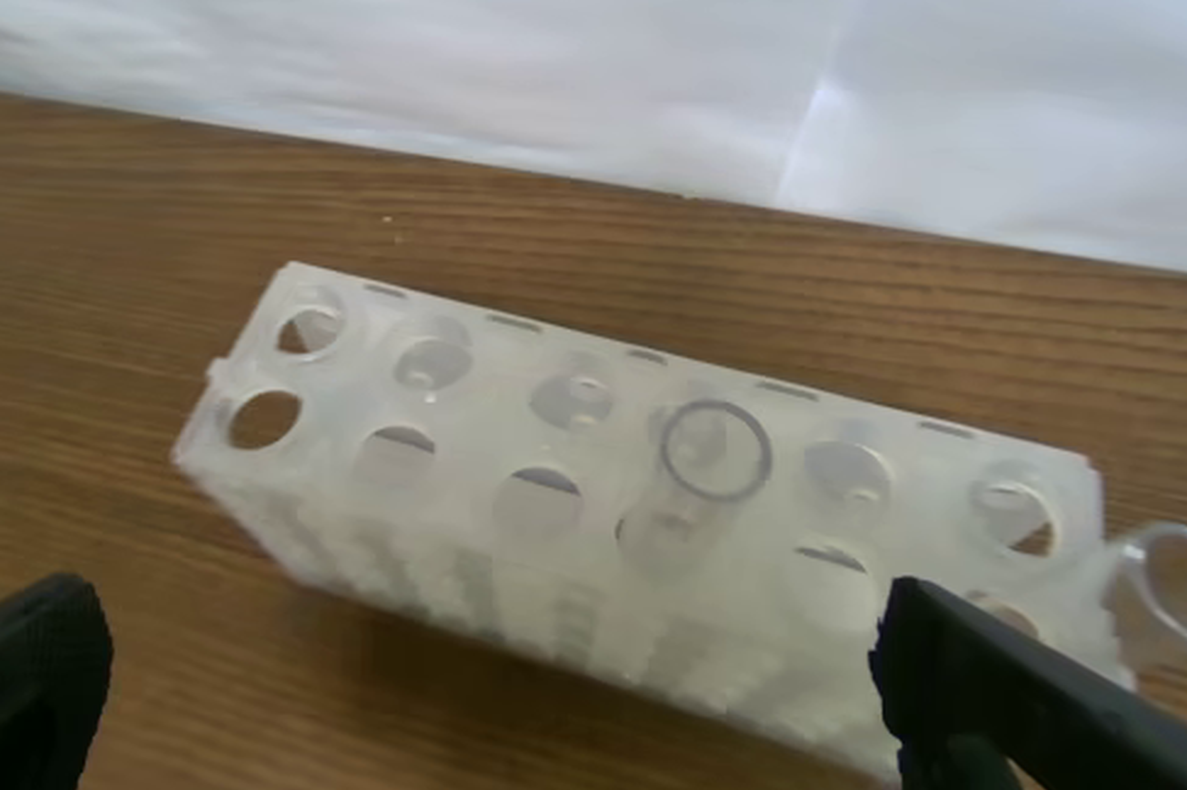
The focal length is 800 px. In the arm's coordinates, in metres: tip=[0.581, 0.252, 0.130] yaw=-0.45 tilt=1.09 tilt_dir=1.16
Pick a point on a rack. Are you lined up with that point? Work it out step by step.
Rack: pixel (442, 496)
Where the gripper would land, going straight down: (525, 781)
Error right in the image ≈ -0.014 m
Error up in the image ≈ 0.041 m
Image right, in the arm's axes = (cos(yaw), sin(yaw)) = (cos(-0.45), sin(-0.45)) = (0.900, -0.435)
Image up, in the arm's axes = (-sin(yaw), cos(yaw)) = (0.435, 0.900)
Move = error right × image right + error up × image up = -0.014 × (0.900, -0.435) + 0.041 × (0.435, 0.900) = (0.005, 0.043) m
New position = tip + move = (0.581, 0.252) + (0.005, 0.043) = (0.586, 0.295) m
Distance to move = √(0.005² + 0.043²) = 0.043 m
Lined up (within 0.02 m)? 0.043 ≥ 0.02, so no
